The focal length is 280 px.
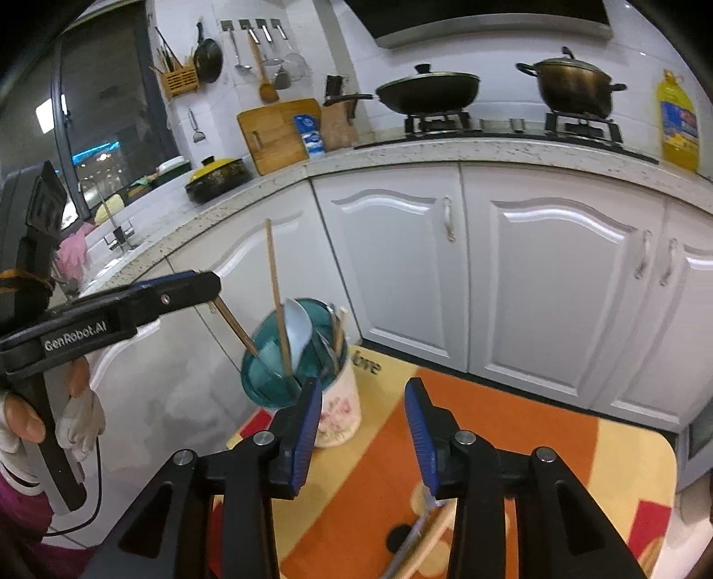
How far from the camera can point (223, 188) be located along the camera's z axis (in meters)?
0.820

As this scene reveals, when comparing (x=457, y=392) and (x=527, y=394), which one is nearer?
(x=457, y=392)

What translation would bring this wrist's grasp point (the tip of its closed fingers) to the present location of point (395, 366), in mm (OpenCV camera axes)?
(51, 34, 256)

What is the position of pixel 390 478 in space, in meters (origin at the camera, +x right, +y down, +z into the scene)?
(0.034, 0.174, 0.260)

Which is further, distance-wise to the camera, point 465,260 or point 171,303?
point 465,260

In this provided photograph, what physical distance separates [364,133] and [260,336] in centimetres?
109.4

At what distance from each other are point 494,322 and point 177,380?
2.718 ft

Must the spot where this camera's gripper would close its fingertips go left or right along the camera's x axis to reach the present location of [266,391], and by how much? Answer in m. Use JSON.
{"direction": "left", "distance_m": 0.102}

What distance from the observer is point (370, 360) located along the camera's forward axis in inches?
15.95

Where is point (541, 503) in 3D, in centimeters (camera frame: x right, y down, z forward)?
(4.6, 4.7, 4.6)

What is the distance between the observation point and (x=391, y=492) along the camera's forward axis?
0.807 ft

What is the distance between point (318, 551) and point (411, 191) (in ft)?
2.191

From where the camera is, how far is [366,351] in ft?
1.386

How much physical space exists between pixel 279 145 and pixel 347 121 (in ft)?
0.936

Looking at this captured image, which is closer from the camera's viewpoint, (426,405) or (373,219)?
(426,405)

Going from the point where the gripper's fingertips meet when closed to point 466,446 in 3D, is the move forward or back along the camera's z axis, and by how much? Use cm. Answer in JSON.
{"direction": "back", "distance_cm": 5.8}

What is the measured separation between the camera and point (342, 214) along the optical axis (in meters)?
0.757

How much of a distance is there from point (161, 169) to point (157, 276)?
2.304 feet

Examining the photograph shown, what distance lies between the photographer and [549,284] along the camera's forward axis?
497mm

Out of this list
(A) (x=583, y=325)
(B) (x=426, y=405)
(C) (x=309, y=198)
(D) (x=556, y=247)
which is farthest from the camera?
(C) (x=309, y=198)

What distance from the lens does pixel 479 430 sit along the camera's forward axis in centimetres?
27.4

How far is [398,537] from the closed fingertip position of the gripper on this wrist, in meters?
0.198

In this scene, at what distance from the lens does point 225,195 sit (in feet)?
2.719

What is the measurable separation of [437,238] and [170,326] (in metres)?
0.663

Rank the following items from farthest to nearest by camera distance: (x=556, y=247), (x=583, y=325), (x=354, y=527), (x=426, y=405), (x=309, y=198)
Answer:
(x=309, y=198) → (x=583, y=325) → (x=556, y=247) → (x=354, y=527) → (x=426, y=405)

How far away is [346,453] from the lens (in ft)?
0.973

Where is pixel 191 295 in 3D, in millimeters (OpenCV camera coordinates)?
(-94, -12, 133)
